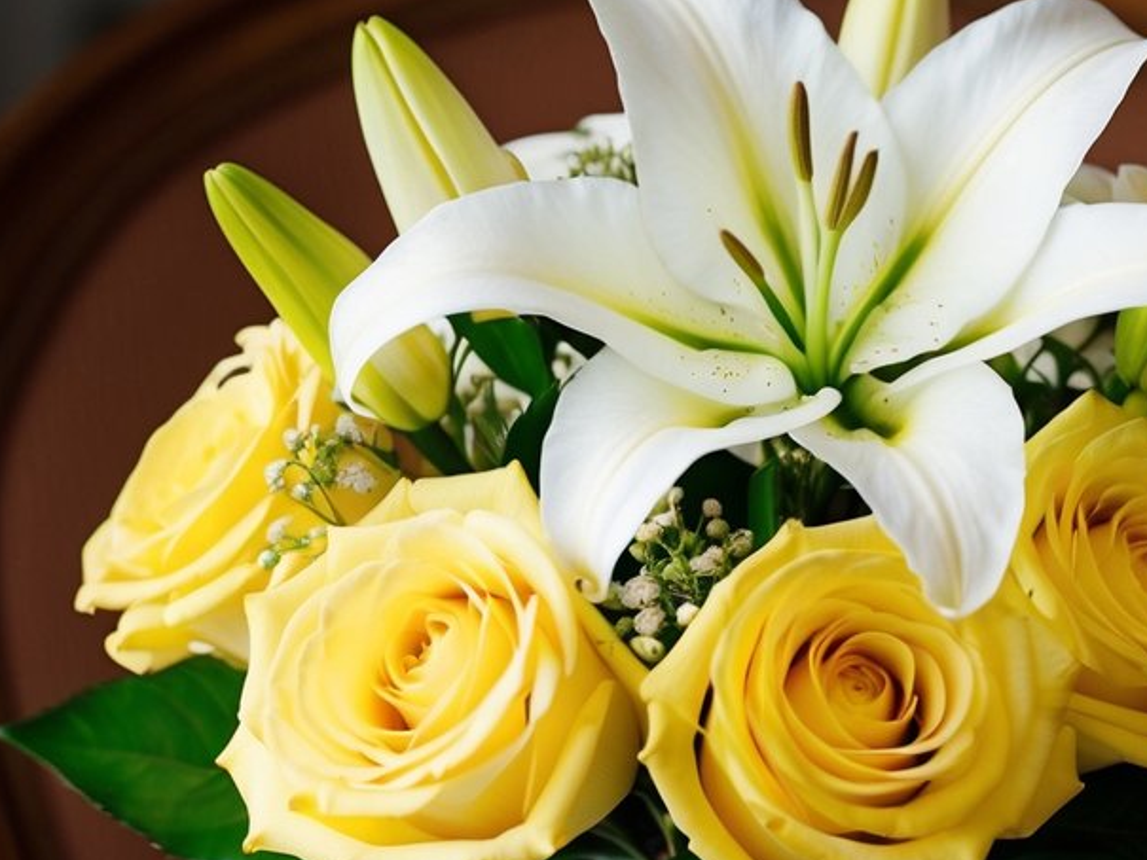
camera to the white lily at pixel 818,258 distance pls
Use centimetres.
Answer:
64.4 cm.
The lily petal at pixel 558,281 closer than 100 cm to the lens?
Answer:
Yes.
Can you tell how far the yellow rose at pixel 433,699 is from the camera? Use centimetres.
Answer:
61.0 cm.
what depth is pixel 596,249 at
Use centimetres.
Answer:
63.1 cm.
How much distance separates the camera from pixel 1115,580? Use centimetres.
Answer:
62.1 cm.
